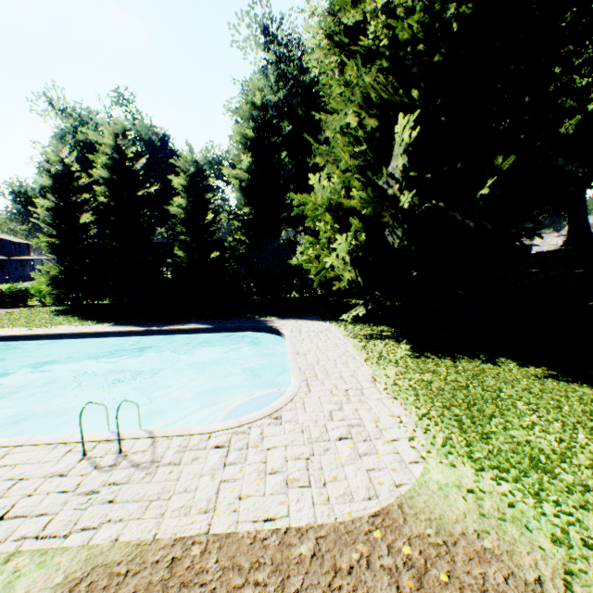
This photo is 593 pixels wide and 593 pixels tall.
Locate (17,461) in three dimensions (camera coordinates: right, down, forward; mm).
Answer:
(-5303, 3140, 5629)

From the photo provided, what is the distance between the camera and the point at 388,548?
150 inches

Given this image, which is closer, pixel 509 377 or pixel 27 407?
pixel 509 377

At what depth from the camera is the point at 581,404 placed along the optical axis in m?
7.20

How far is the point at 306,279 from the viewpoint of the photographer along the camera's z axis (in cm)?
2672

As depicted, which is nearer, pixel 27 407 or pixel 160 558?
pixel 160 558

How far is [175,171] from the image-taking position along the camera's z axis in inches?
1724

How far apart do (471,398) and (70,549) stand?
8298 millimetres

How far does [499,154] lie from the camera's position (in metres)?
12.2

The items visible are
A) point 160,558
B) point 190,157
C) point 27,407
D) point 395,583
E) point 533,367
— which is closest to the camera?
point 395,583

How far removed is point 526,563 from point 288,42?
3351cm

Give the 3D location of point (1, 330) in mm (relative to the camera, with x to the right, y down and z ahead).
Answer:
(-16485, 1889, 16562)

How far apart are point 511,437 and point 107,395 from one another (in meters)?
15.2

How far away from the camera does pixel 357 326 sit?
50.4 feet

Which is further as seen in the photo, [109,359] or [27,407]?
[109,359]

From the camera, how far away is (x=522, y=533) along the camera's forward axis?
157 inches

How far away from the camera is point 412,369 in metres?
9.48

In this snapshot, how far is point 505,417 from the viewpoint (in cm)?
671

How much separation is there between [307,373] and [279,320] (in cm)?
819

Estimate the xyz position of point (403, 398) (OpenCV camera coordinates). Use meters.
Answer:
(2.77, 2.65, 7.66)

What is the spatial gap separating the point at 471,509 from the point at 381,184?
1156cm

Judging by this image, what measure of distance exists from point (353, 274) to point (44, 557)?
1215cm

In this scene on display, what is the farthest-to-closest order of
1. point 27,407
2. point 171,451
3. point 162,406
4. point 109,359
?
point 109,359, point 27,407, point 162,406, point 171,451
